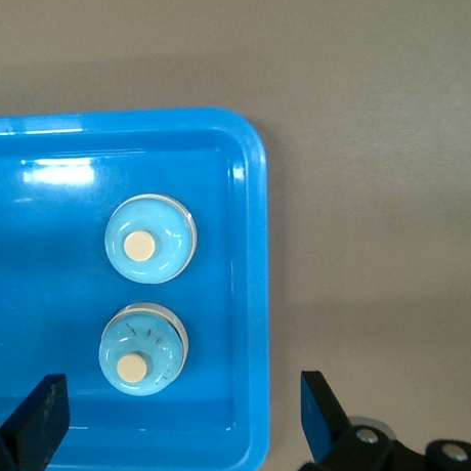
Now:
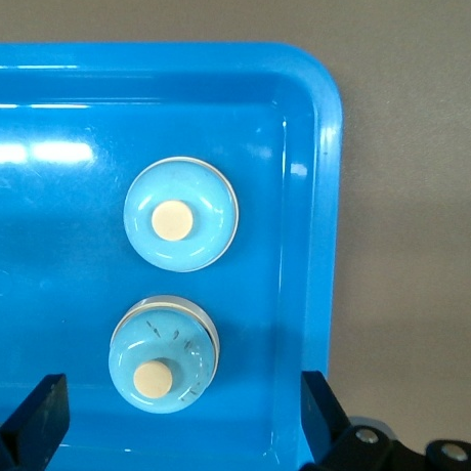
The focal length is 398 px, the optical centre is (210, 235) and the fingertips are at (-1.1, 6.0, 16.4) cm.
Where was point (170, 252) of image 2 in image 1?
[141, 269]
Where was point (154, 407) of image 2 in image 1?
[134, 390]
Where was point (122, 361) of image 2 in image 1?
[108, 355]
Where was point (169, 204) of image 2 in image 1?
[136, 233]
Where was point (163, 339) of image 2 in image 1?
[139, 337]
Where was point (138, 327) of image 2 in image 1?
[120, 328]
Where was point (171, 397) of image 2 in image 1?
[147, 382]
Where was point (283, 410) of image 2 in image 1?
[241, 390]
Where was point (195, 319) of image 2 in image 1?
[164, 320]
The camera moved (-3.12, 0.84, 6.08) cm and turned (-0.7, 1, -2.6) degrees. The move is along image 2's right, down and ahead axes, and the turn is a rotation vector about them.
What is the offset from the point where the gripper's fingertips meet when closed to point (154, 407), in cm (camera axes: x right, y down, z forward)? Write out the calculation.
Same point in image 1: (134, 390)
Lens distortion: small
Without the rotation = (134, 390) rotated by (0.7, -1, 2.6) degrees = (120, 381)
Disparity in x = 120 - 154 = -34 px
Pixels from centre = 120 - 210 = -90 px
Depth = (focal length * move right - pixels from centre * move ahead) / disparity = (398 * (-3.12) - (-90) * 6.08) / (-34) = (-1241.76 - (-547.2)) / (-34) = -694.56 / (-34) = 20.4 cm
Right of the camera = (x - centre x) * depth / focal length = (154 - 210) * 20.4 / 398 = -2.9 cm
Down from the camera = (y - centre y) * depth / focal length = (407 - 235) * 20.4 / 398 = 8.8 cm
Offset = (right, down, depth) - fingertips = (-2.9, 8.8, 20.4) - (-1.1, 6.0, 16.4) = (-1.8, 2.8, 4.0) cm
Is that point where the fingertips would close? no
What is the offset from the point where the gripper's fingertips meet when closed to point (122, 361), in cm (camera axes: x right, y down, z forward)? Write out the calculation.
Same point in image 1: (108, 355)
Lens distortion: small
Without the rotation = (108, 355) rotated by (0.7, -1, 2.6) degrees = (96, 345)
Disparity in x = 96 - 122 = -26 px
Pixels from centre = 96 - 210 = -114 px
Depth = (focal length * move right - pixels from centre * move ahead) / disparity = (398 * (-3.12) - (-114) * 6.08) / (-26) = (-1241.76 - (-693.12)) / (-26) = -548.64 / (-26) = 21.1 cm
Right of the camera = (x - centre x) * depth / focal length = (122 - 210) * 21.1 / 398 = -4.7 cm
Down from the camera = (y - centre y) * depth / focal length = (361 - 235) * 21.1 / 398 = 6.7 cm
Offset = (right, down, depth) - fingertips = (-4.7, 6.7, 21.1) - (-1.1, 6.0, 16.4) = (-3.6, 0.7, 4.7) cm
Is that point where the fingertips would close? no
